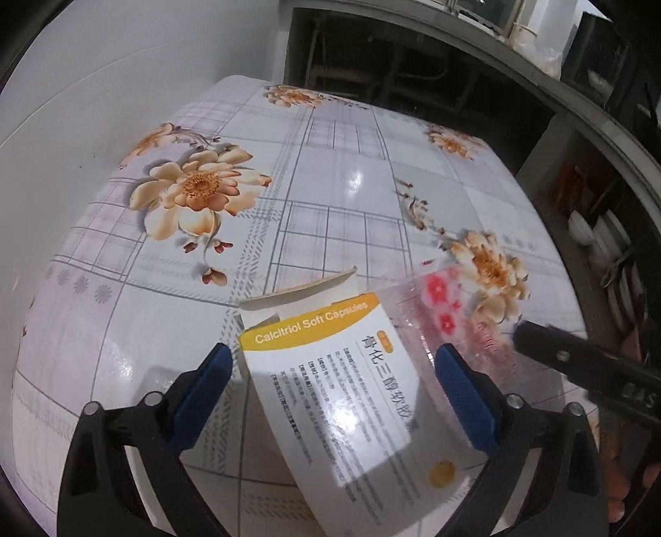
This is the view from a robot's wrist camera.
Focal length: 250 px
Tell me: the surface at (438, 102) or the surface at (430, 205), which is nearer the camera? Answer in a sentence. Answer: The surface at (430, 205) is nearer the lens.
What is the distance between the surface at (430, 205) and the surface at (366, 134), measured point to point in centimeters? Tell me briefly. Answer: Roughly 14.2 cm.
For this image, determine the depth of the surface at (394, 66). I need it in centimeters. Answer in a sentence. Answer: It's roughly 79.3 cm from the lens.
does the surface at (234, 247) exceed 10 cm in distance from the camera
Write 1 for yes and 0 for no. Answer: 1
Which one is less deep in the scene, the surface at (438, 291) or the surface at (232, 227)? Answer in a sentence. Answer: That's the surface at (438, 291).
